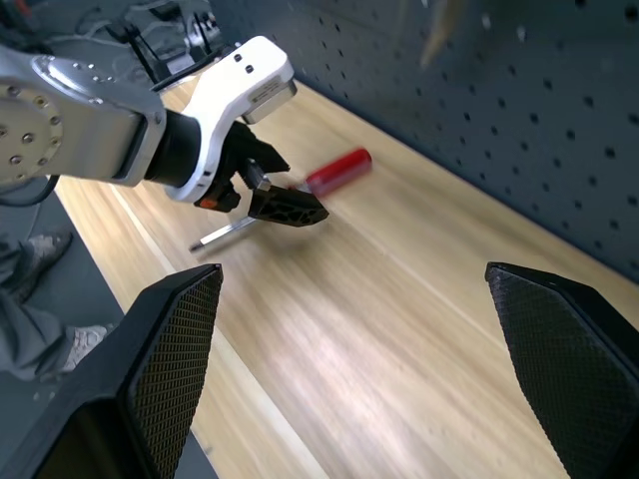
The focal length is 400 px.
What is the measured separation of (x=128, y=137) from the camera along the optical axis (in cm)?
22.3

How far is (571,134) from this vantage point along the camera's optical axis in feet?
0.79

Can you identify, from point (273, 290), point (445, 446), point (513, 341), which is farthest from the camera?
point (273, 290)

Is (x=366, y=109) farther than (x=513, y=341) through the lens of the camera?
Yes

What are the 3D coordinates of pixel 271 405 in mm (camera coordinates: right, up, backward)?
(-30, -115, -271)

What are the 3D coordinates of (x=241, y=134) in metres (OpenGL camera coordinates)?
(-0.053, 0.076, -0.280)

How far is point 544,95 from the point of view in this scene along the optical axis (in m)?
0.23

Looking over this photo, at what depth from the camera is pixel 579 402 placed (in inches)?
2.70

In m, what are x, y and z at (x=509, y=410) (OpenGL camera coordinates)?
(0.122, -0.107, -0.243)

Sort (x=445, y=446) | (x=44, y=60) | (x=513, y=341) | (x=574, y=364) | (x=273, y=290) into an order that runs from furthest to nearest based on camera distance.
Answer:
(x=273, y=290) > (x=445, y=446) > (x=44, y=60) > (x=513, y=341) > (x=574, y=364)

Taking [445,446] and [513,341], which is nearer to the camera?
[513,341]

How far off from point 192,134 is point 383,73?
0.19 metres

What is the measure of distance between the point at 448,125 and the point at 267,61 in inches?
6.33

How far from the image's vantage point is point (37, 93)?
0.583 feet

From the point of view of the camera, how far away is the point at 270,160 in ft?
1.00

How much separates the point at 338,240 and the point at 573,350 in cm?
26.8

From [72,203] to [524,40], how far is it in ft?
1.44

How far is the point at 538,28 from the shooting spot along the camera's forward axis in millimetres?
213

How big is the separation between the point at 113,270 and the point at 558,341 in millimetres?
372

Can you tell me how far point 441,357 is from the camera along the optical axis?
26.9 cm

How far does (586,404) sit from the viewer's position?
0.07 meters

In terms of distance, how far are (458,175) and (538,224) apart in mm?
79

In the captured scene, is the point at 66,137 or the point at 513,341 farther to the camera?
the point at 66,137
